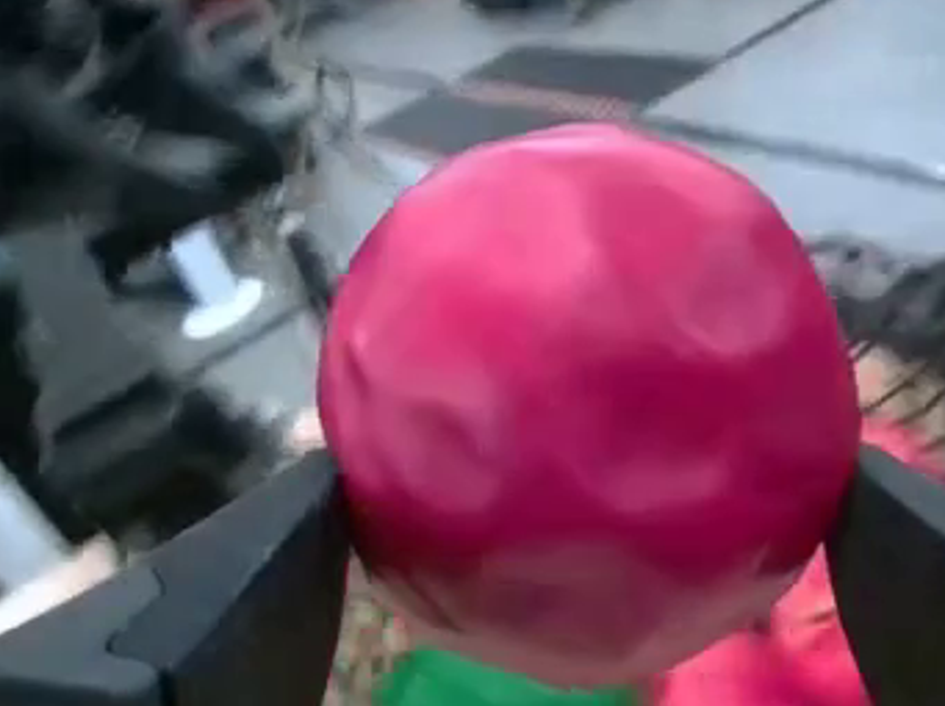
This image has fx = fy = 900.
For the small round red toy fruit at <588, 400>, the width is 5 centimetres.
